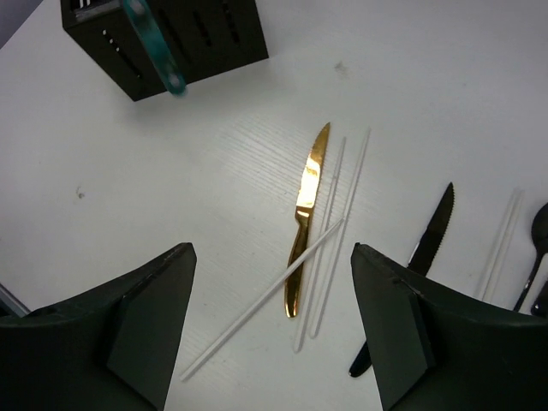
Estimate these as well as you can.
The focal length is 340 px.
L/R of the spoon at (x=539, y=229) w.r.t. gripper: right
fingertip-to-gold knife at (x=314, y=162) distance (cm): 24.2
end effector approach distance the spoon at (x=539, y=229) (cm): 10.8
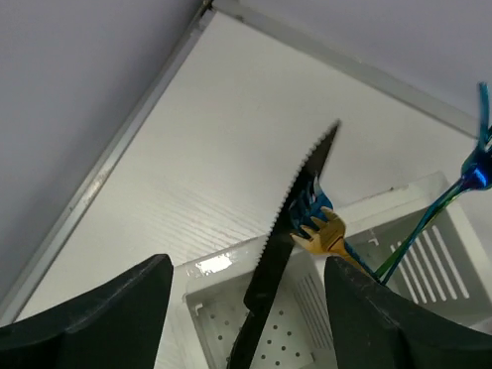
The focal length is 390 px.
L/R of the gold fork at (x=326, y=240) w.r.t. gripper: right
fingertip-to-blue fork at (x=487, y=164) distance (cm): 15.0
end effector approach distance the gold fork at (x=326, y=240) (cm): 2.9
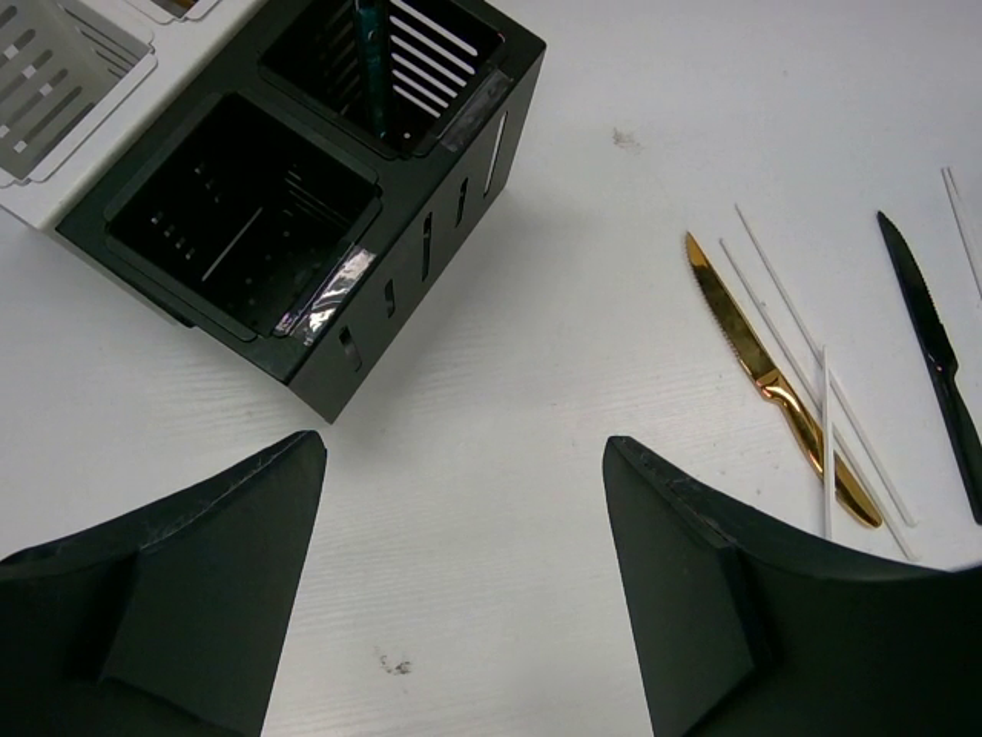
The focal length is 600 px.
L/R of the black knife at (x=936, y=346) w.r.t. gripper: right
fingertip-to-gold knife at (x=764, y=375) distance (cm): 29.1
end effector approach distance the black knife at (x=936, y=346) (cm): 18.6
